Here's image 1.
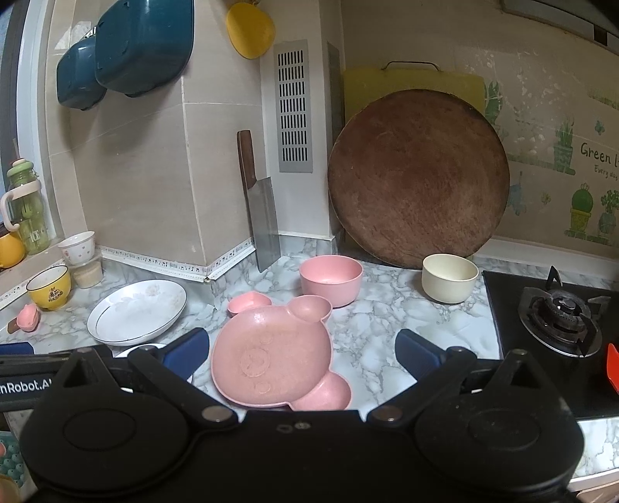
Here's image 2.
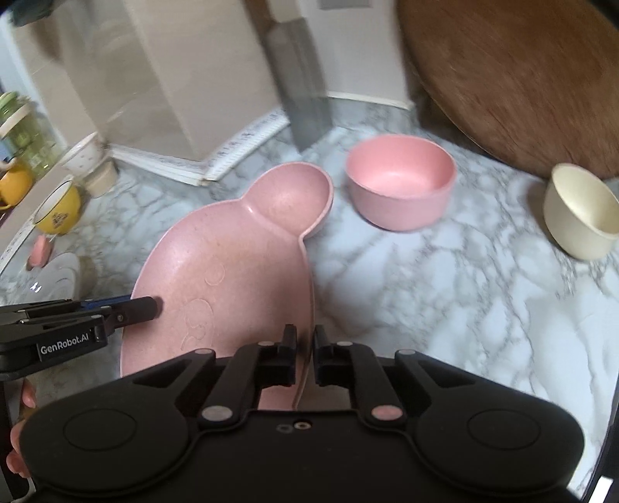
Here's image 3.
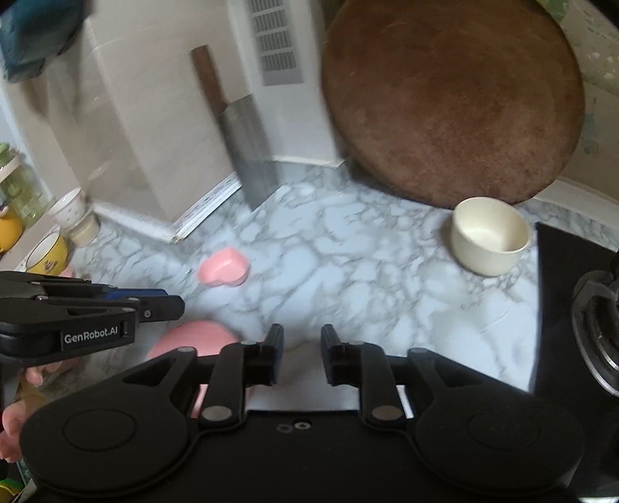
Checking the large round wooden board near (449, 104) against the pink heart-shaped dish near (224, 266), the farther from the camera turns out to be the pink heart-shaped dish.
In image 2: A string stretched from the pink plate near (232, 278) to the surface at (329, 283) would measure 9.8 cm.
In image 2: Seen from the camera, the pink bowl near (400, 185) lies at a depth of 31.6 cm.
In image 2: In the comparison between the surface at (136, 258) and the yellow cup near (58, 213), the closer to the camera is the surface at (136, 258).
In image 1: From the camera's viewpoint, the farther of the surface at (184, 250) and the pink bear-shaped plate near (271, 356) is the surface at (184, 250).
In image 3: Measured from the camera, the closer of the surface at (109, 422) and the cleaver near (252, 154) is the surface at (109, 422).
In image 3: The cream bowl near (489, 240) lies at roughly 36.4 cm from the camera.
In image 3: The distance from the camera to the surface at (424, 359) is 8.3 cm.
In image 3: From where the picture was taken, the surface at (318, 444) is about 4.9 cm away.
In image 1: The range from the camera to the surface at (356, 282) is 48.1 cm.
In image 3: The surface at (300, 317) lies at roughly 34.5 cm from the camera.
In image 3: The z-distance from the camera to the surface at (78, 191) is 55.1 cm.
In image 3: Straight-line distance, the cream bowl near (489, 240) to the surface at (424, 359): 37.5 cm.
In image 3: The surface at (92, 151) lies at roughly 39.3 cm from the camera.
